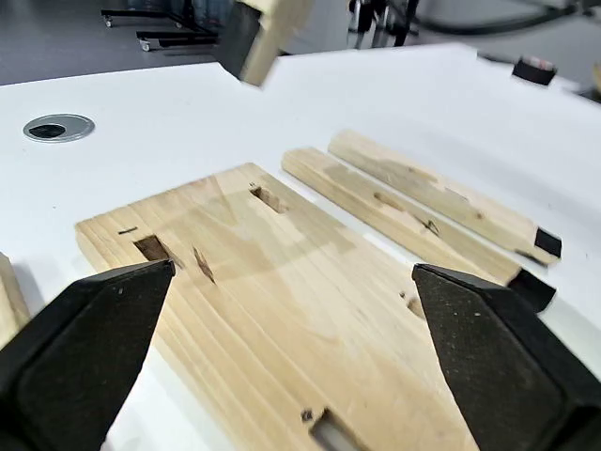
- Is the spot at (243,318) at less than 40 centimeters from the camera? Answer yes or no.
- Yes.
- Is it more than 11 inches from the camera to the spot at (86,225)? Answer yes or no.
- No.
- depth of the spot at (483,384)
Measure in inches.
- 2.4 inches.
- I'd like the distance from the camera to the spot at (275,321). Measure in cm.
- 15.0 centimeters.
